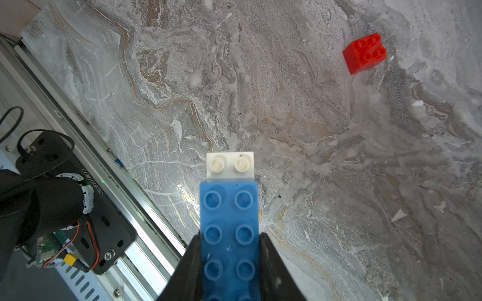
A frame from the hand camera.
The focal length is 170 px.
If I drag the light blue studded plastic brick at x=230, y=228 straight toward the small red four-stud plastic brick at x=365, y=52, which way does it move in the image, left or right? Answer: Right
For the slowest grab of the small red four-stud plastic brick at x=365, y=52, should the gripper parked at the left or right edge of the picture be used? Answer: Left
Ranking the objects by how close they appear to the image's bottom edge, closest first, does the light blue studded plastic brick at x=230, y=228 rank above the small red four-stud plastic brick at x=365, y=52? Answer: Yes
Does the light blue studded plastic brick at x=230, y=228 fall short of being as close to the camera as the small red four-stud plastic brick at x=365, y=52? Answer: No
